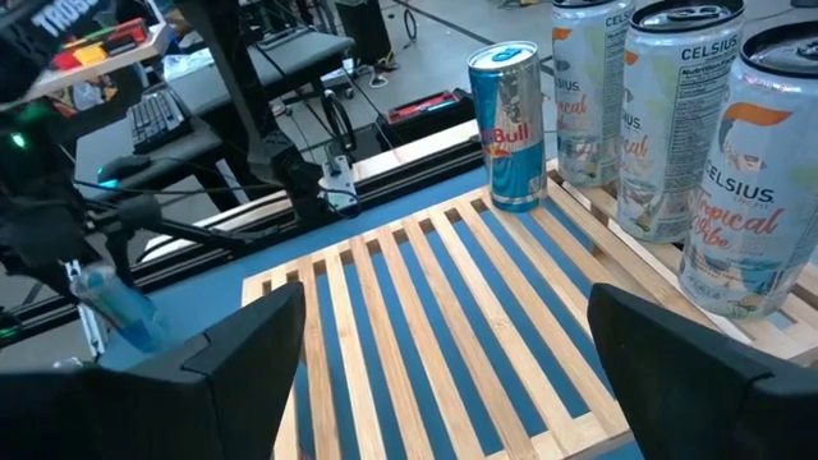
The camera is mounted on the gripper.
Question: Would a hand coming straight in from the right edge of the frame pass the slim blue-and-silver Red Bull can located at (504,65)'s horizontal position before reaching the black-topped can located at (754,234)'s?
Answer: no

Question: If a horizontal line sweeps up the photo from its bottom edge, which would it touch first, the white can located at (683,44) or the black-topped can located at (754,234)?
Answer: the black-topped can

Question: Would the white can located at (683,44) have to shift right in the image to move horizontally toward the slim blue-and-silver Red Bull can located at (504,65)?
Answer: no

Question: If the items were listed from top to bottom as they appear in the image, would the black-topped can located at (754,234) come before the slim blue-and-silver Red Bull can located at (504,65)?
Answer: no

